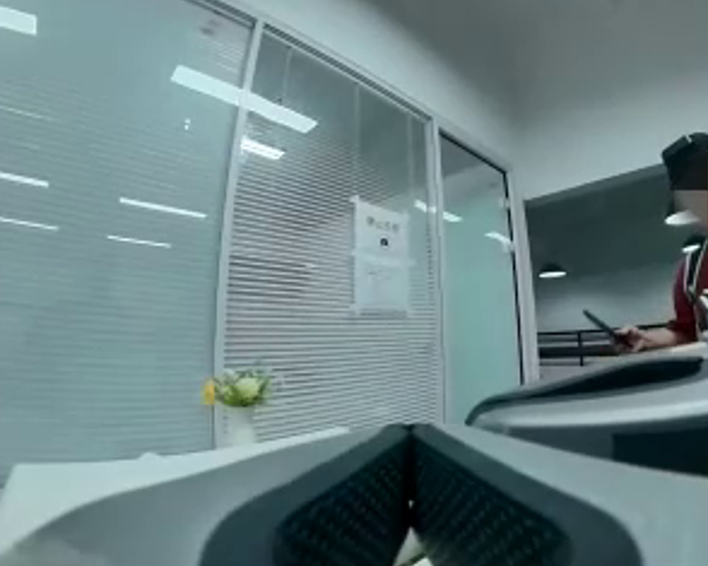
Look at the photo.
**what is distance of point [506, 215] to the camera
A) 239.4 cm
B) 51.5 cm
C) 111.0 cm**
A) 239.4 cm

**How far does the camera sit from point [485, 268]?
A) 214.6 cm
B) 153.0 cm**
A) 214.6 cm

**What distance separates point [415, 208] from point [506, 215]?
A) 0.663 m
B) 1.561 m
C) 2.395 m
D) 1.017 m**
D) 1.017 m

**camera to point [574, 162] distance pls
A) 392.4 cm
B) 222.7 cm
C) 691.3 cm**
B) 222.7 cm

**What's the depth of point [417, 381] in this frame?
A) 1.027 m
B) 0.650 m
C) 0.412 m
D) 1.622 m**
D) 1.622 m

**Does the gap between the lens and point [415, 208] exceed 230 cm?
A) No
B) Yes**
A) No

